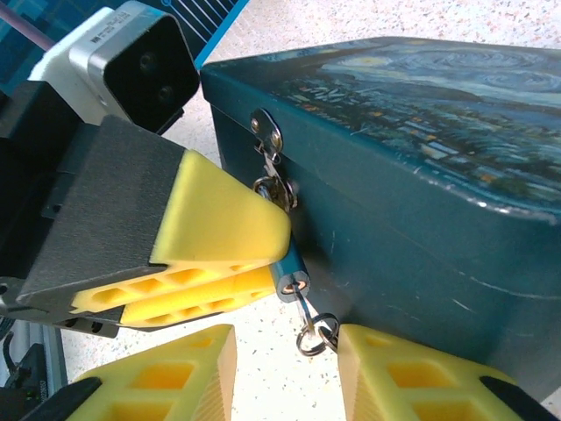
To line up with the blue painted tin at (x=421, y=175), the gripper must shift right.
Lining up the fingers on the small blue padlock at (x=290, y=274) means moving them 0.1 cm right and 1.3 cm up.
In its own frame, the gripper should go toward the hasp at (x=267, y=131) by 0.6 cm left and 4.8 cm up.
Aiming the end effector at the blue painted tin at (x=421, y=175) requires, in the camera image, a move up.
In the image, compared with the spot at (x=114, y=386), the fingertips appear higher.
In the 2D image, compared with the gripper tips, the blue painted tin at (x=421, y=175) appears higher.
